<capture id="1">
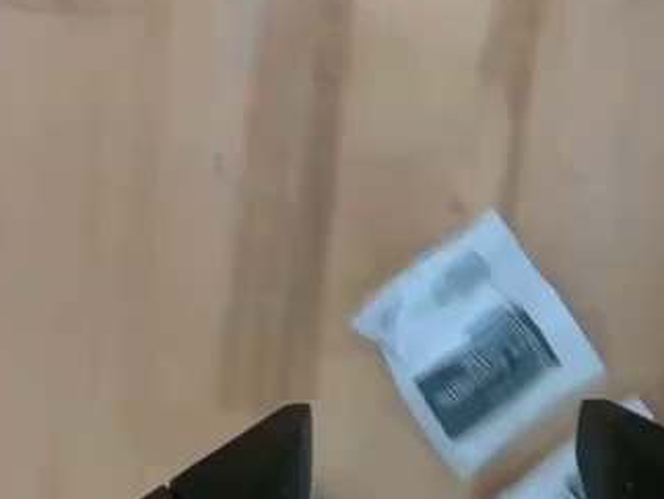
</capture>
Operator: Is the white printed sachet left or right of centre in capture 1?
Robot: right
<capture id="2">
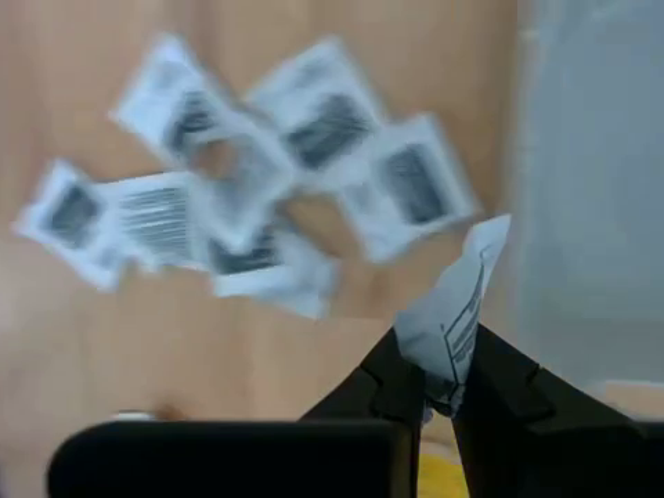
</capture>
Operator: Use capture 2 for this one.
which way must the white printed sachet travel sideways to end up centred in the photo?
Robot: right
